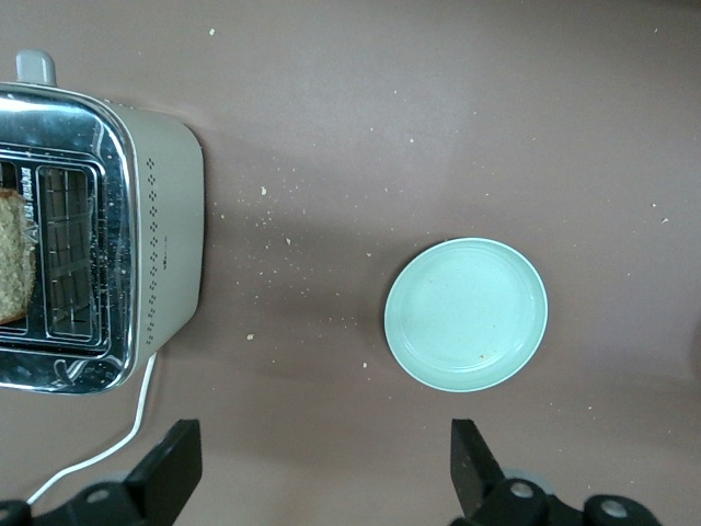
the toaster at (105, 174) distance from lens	313 mm
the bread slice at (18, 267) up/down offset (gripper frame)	up by 47 mm
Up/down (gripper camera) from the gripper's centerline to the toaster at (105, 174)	up
